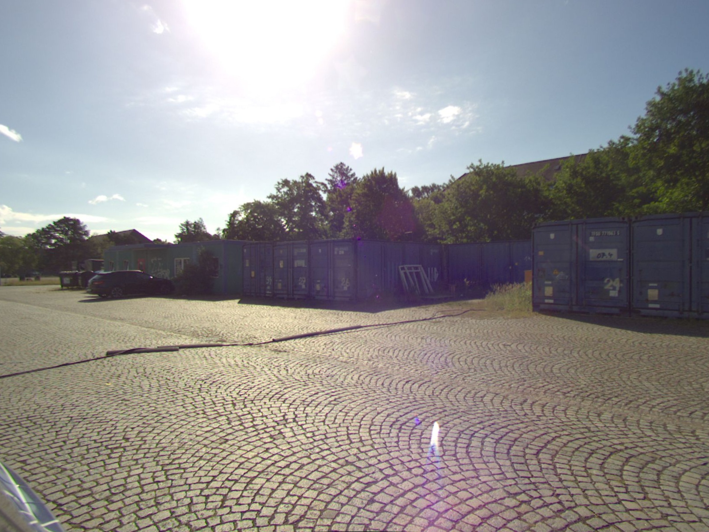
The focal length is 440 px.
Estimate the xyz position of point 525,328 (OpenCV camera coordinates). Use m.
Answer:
(3.95, 1.41, 10.12)

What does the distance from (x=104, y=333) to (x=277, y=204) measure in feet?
147

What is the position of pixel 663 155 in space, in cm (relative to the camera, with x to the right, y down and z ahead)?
(2081, -726, 2932)

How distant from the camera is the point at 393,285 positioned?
64.2 ft

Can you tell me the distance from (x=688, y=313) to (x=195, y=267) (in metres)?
22.0

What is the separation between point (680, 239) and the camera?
10.6m

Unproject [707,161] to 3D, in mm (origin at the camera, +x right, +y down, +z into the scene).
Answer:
(20458, -5894, 25116)

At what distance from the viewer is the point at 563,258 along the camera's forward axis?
12338 millimetres

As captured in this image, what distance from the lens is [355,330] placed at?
35.0 ft

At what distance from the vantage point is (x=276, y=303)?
19.9 metres

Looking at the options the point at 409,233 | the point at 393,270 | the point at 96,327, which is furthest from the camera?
the point at 409,233

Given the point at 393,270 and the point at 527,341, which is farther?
the point at 393,270

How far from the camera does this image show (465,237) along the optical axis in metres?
39.6

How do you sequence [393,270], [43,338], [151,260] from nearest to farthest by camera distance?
[43,338] < [393,270] < [151,260]

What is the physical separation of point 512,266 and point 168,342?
15.7 meters

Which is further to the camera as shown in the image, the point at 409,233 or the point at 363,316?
the point at 409,233

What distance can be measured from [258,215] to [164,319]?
42.0 m

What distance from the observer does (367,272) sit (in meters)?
18.3

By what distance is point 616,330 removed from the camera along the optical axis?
957 centimetres

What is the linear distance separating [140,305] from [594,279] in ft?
58.4

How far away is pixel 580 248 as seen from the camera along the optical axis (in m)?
12.0

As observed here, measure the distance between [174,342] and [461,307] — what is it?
9.54 meters

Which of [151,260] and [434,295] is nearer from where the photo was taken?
[434,295]
